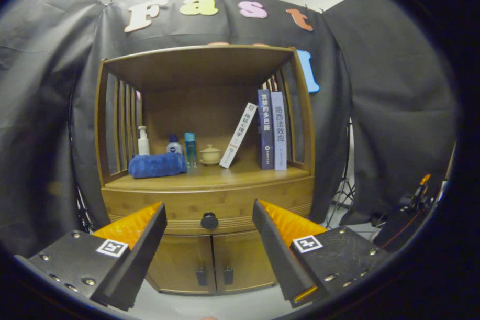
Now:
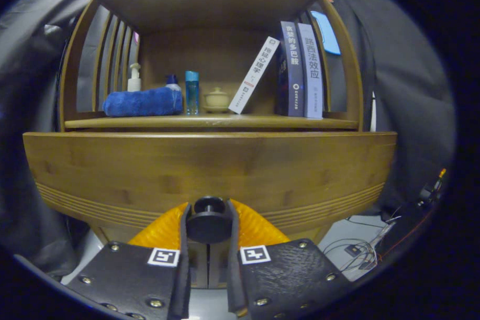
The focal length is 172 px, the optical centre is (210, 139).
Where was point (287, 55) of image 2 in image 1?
[261, 122]
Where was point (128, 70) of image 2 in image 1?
[137, 130]
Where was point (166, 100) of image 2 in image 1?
[175, 165]
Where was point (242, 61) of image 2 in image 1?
[228, 116]
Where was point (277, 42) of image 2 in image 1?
[255, 107]
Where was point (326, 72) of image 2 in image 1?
[292, 129]
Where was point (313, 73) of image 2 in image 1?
[280, 137]
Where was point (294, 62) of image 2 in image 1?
[266, 128]
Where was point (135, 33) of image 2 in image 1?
[138, 92]
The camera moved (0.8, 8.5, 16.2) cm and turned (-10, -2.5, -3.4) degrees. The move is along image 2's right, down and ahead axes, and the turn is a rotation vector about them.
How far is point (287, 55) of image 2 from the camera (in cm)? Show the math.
In image 1: (261, 122)
Lens distortion: too large to triangulate
Depth by eye ~ 31.0 cm
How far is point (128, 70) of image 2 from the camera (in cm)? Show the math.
In image 1: (137, 130)
Lens distortion: too large to triangulate
Depth by eye ~ 47.8 cm
